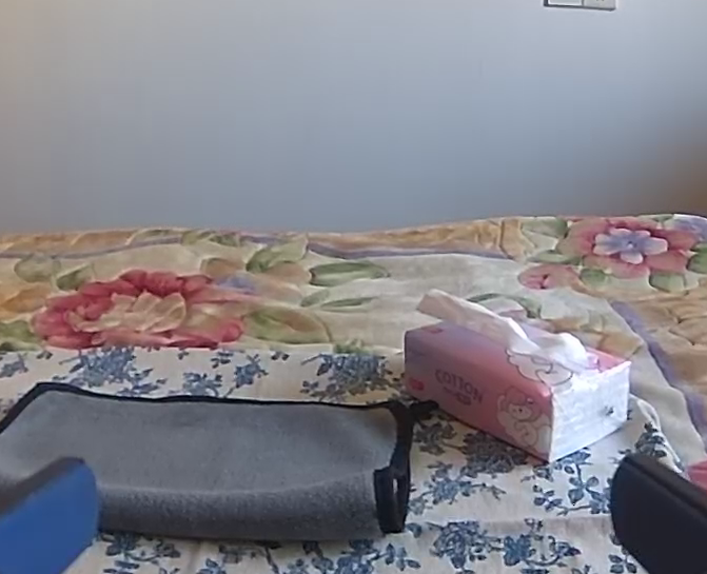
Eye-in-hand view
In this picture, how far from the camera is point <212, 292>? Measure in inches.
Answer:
37.3 inches
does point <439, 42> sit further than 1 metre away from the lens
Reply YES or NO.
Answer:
YES
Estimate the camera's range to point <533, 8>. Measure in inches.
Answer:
66.6 inches
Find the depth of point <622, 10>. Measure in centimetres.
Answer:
167.2 centimetres
